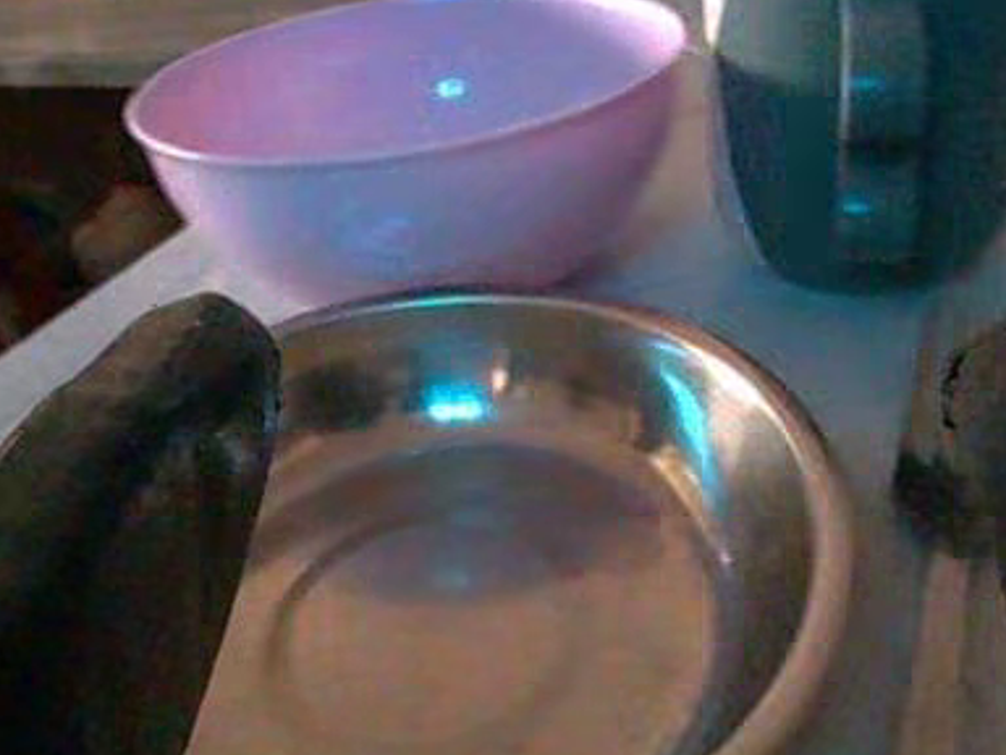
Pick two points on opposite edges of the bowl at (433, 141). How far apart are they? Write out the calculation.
True size ≈ 12.0 cm
Opposite edges: (150, 162), (665, 125)
Apparent size = √((665 - 150)² + (162 - 125)²) = 516 px
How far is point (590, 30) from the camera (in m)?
0.320
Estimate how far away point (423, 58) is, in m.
0.333
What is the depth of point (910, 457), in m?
0.210
